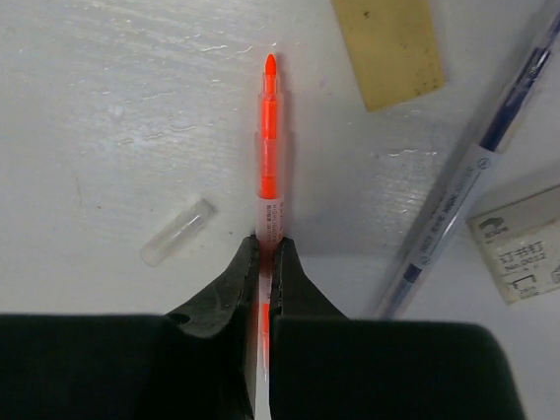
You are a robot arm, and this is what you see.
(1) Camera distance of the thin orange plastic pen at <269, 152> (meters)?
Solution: 0.124 meters.
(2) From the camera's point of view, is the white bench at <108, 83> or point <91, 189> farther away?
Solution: Point <91, 189>.
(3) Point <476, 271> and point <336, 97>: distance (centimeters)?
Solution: 8.8 centimeters.
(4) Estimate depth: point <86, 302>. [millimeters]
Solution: 175 millimeters.
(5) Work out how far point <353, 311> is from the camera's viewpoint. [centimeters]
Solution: 16.4 centimeters.
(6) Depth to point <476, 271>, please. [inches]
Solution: 5.8 inches.
